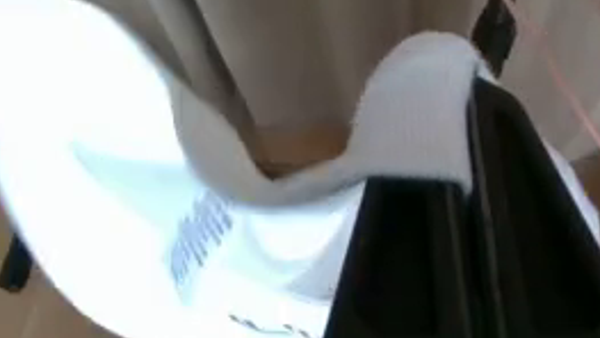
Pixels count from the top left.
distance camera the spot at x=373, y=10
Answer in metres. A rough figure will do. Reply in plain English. In camera coordinates, the spot at x=373, y=10 has a depth of 1.00 m.
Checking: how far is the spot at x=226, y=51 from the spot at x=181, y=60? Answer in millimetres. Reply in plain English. The vector from the spot at x=226, y=51 to the spot at x=181, y=60 has a length of 93 mm.
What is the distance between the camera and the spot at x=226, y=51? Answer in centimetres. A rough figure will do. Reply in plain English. The distance between the lens and the spot at x=226, y=51 is 113 cm.
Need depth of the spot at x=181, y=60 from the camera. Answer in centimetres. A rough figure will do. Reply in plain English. Relative to the camera, the spot at x=181, y=60 sits at a depth of 119 cm.
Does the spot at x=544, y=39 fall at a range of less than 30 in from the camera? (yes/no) No.
